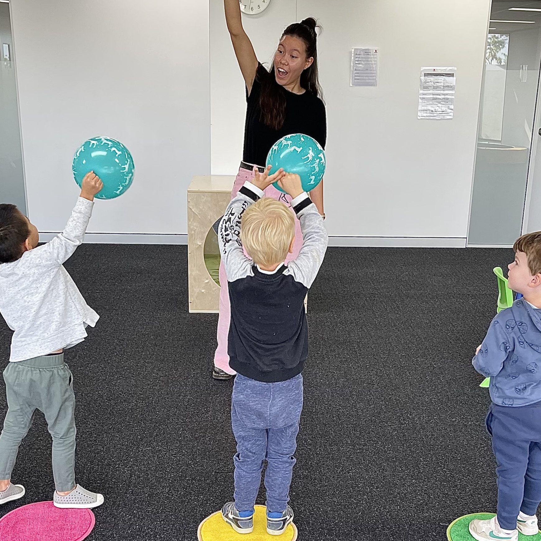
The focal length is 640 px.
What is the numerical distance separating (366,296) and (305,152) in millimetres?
2741

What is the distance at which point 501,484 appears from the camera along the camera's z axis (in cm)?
203

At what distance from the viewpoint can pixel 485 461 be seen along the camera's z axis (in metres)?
2.60

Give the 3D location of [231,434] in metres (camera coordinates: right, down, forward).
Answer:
(-0.17, 0.70, 2.76)

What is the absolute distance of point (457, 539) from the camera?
2144 mm

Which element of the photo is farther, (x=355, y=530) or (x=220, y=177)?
(x=220, y=177)

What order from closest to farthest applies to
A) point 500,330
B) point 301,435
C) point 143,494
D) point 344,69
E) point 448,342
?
point 500,330
point 143,494
point 301,435
point 448,342
point 344,69

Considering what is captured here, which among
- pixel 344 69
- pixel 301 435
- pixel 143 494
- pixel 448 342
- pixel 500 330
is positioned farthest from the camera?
pixel 344 69

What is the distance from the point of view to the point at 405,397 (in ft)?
10.3

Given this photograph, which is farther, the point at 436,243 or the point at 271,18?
the point at 436,243

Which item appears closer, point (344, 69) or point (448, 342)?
point (448, 342)

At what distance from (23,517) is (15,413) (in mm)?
390

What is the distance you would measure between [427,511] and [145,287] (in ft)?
9.61

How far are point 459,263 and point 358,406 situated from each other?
9.48 feet

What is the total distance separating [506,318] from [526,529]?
0.80 metres

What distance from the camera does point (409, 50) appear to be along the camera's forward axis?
5562 mm

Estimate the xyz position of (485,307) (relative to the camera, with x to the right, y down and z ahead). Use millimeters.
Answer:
(1506, 255, 4469)

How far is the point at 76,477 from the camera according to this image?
8.03 ft

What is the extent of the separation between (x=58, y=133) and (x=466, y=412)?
4368 mm

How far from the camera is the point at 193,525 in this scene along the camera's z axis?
2.19 m

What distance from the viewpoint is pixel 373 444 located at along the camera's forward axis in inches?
108

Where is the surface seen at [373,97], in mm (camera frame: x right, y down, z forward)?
(924, -1561, 5671)

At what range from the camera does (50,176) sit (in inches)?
229
